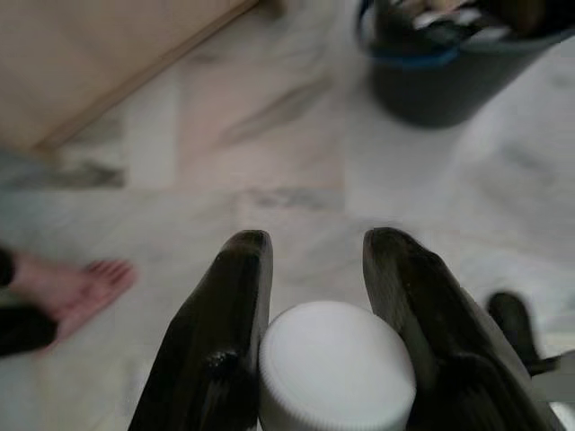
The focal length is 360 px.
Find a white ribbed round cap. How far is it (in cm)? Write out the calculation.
Position in the image: (337, 368)
Endpoints: (260, 365), (411, 365)
Size in the image = 411 - 260 = 151 px
True size: about 2.6 cm
Distance = focal length * true size / size in the image = 360 * 2.6 / 151 = 6.2 cm
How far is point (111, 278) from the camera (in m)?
0.705
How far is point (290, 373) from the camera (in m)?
0.061
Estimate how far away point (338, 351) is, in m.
0.064
